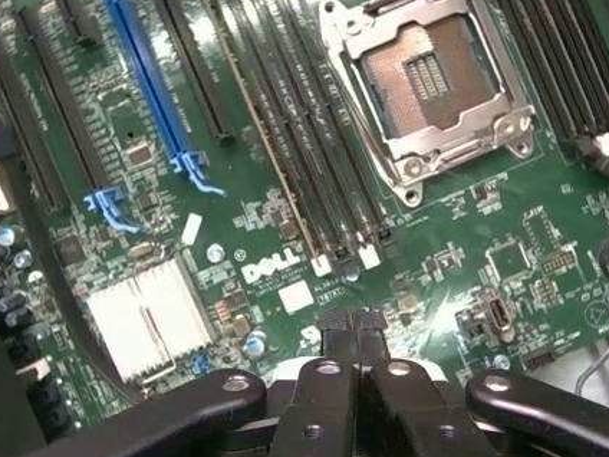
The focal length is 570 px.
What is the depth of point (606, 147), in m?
0.242
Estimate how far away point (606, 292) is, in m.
0.261
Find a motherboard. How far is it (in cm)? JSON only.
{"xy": [287, 76], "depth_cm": 25.5}
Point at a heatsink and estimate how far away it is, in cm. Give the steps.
Pixel: (150, 318)
Opposite edges: (103, 342), (197, 299)
Span in pixels = √((197 − 103)² + (342 − 299)²) = 103 px
Actual span ≈ 4.6 cm
Depth = focal length × actual span / span in pixels = 570 × 4.6 / 103 = 25.5 cm
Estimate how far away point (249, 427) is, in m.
0.095
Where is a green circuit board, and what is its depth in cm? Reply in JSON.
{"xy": [512, 229], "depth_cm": 26.0}
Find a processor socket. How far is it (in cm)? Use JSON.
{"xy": [421, 63], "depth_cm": 25.8}
